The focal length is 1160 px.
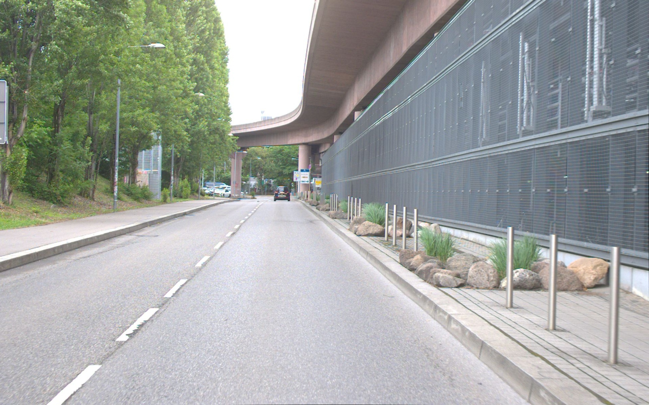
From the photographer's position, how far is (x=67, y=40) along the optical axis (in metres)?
40.5

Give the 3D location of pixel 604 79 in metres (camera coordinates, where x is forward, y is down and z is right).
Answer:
(17.31, -1.77, 4.21)

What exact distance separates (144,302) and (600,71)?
7744 mm

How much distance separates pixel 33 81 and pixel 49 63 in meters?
3.64

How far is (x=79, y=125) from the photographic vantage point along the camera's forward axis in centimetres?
5424

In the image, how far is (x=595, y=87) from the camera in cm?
1780

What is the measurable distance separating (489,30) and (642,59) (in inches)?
508

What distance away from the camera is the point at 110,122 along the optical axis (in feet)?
200

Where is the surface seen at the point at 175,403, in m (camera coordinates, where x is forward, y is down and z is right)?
(8.34, 1.47, -1.06)

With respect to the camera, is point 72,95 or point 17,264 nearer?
point 17,264

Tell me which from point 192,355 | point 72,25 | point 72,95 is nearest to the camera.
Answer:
point 192,355

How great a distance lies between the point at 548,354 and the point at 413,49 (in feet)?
150

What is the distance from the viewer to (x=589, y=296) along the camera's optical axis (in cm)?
1501

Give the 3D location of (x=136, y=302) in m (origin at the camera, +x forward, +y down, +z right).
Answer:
(15.29, 1.37, -2.46)

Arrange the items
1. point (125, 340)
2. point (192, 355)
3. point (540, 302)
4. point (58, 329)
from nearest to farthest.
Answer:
point (192, 355)
point (125, 340)
point (58, 329)
point (540, 302)

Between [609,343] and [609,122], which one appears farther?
[609,122]

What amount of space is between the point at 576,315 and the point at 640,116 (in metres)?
4.13

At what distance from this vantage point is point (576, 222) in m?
18.7

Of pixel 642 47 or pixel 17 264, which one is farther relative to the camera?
pixel 17 264

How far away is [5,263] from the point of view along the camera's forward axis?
2010 centimetres

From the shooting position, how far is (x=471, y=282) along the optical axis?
51.8 feet

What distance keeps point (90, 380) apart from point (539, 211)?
13.8 metres

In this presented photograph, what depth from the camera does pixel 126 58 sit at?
50.9 metres
